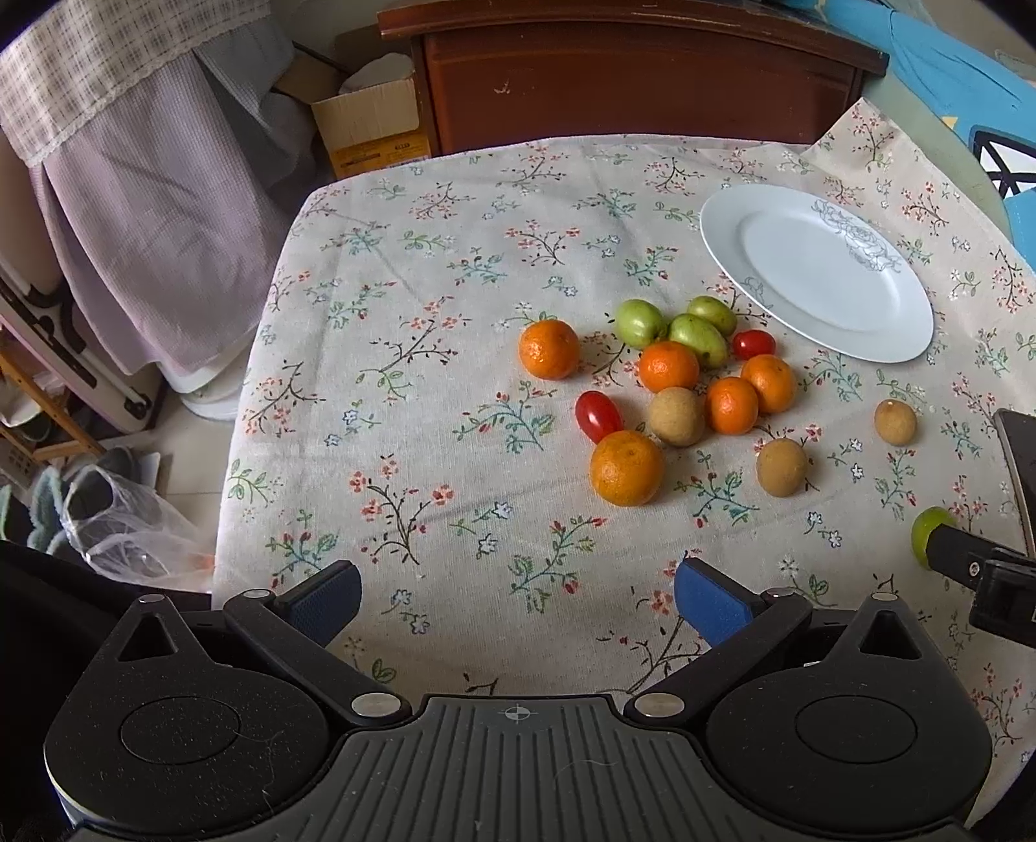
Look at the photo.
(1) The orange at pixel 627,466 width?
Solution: 1.3 inches
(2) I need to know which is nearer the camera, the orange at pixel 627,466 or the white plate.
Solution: The orange
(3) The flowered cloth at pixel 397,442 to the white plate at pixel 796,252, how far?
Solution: 12.8 inches
